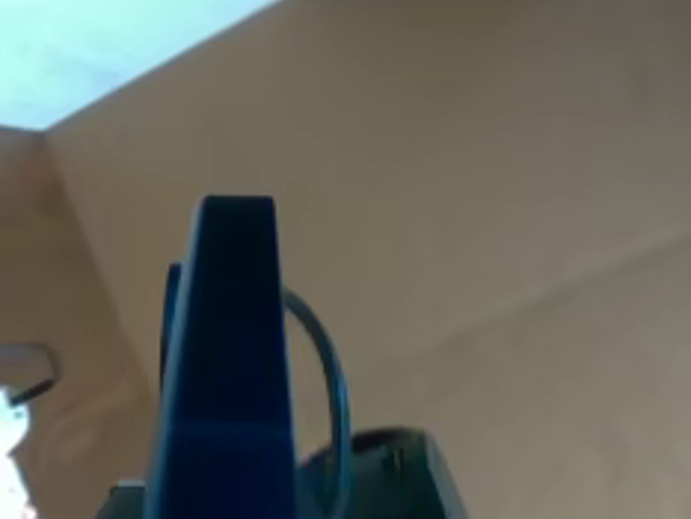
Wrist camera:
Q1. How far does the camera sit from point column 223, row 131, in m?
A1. 1.078 m.

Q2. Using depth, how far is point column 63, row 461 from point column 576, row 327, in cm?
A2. 52.9 cm.

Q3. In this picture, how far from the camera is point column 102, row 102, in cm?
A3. 110.1 cm.

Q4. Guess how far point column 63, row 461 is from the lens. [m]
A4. 0.872 m.

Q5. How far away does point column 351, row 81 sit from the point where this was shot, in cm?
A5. 104.6 cm.

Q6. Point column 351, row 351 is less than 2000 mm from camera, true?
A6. Yes.

